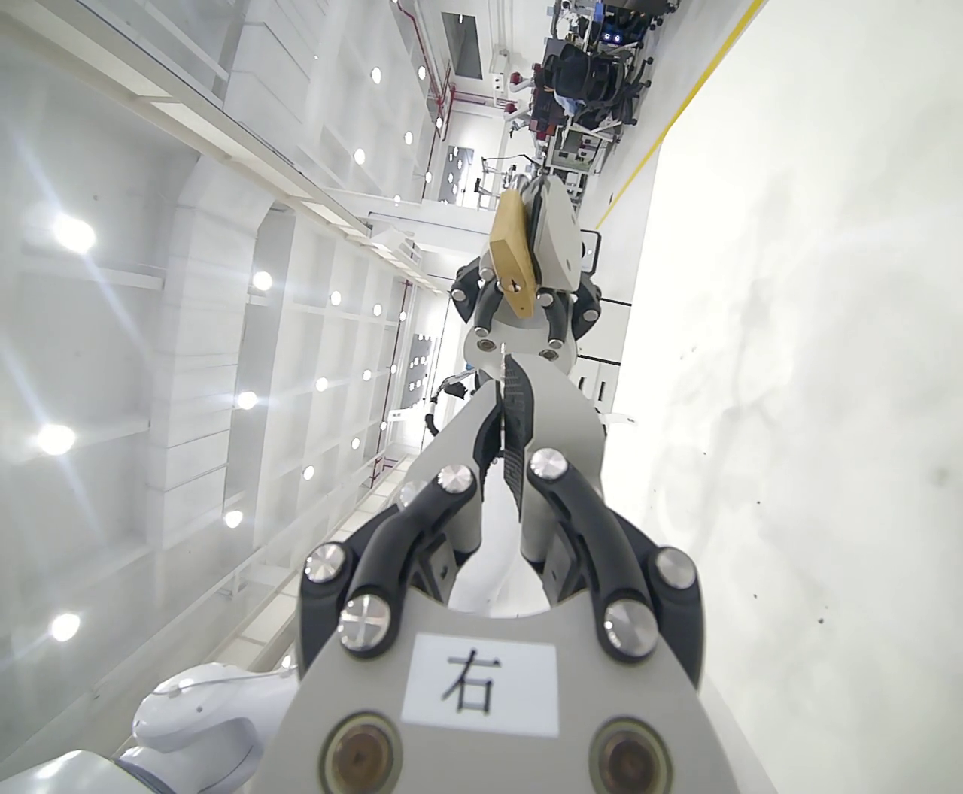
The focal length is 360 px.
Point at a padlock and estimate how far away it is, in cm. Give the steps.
Pixel: (514, 252)
Opposite edges: (490, 257), (529, 250)
Span in pixels = √((529 − 490)² + (257 − 250)²) = 40 px
Real span ≈ 2.1 cm
Distance from the camera = focal length × real span ÷ span in pixels = 360 × 2.1 ÷ 40 = 18.9 cm
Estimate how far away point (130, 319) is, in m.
2.94
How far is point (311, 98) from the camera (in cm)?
399.9
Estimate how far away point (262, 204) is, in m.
3.75
